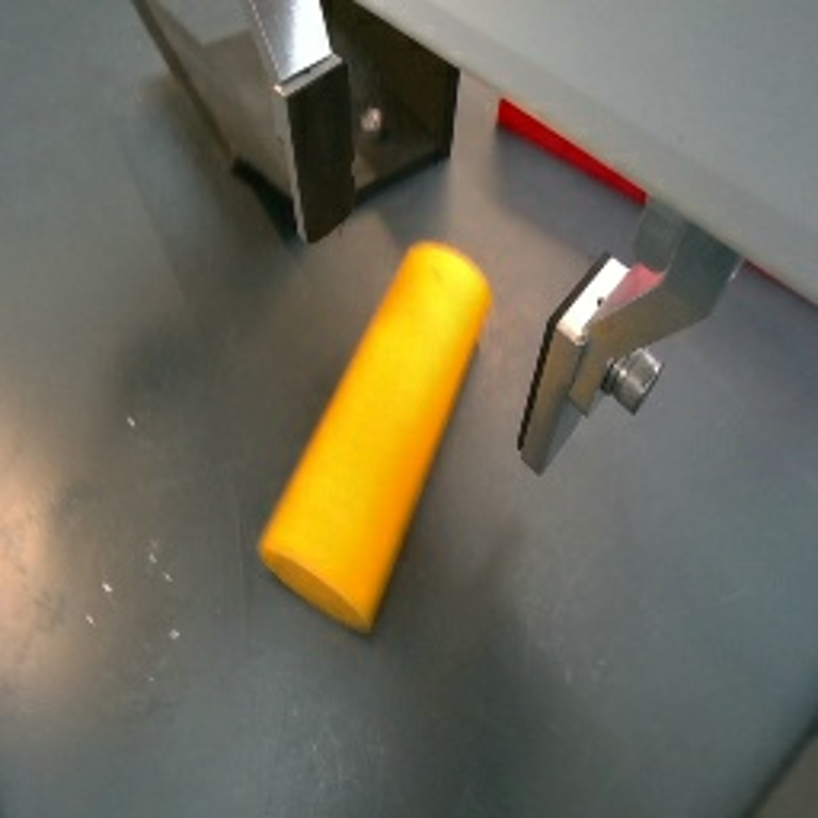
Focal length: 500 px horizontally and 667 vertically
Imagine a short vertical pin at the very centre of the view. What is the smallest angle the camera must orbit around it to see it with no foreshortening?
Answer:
56°
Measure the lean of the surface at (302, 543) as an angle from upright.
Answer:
81°
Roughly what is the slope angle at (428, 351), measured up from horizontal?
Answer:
15°
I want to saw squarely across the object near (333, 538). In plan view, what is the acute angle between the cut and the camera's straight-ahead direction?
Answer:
65°
